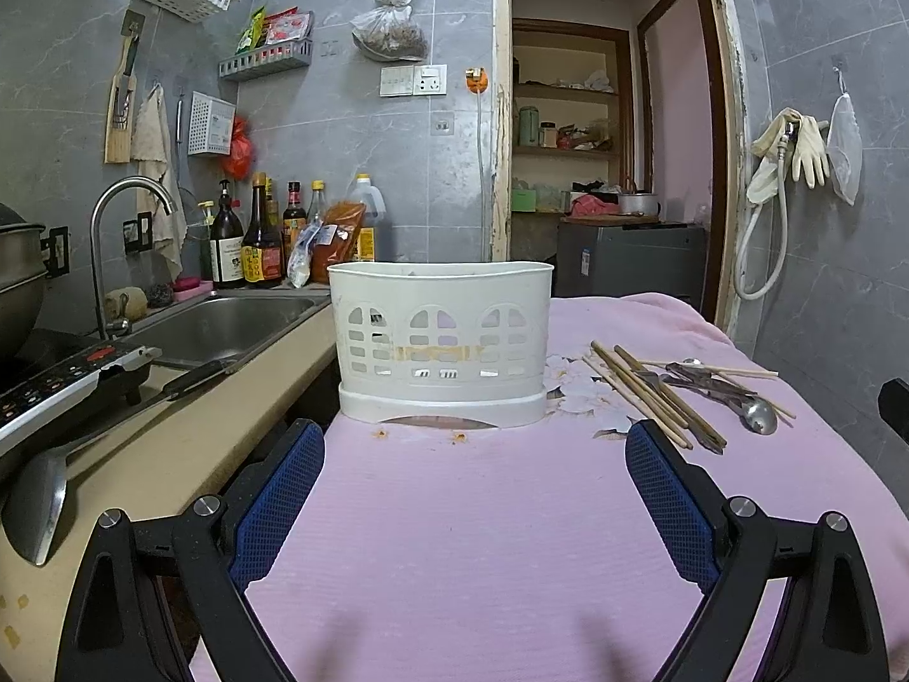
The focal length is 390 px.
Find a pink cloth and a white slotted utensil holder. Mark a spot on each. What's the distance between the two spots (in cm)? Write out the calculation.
Pink cloth: pixel (469, 520), depth ≈ 21.0 cm
White slotted utensil holder: pixel (442, 349), depth ≈ 29.8 cm
Difference across the image ≈ 9.8 cm
Depth difference = 29.8 − 21.0 = 8.8 cm
Distance = √(difference across the image² + depth difference²) = √(9.8² + 8.8²) = 13.2 cm
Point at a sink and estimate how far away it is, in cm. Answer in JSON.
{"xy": [214, 323], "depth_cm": 72.1}
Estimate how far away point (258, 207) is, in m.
0.77
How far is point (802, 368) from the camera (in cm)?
76.2
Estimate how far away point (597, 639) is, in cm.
12.5
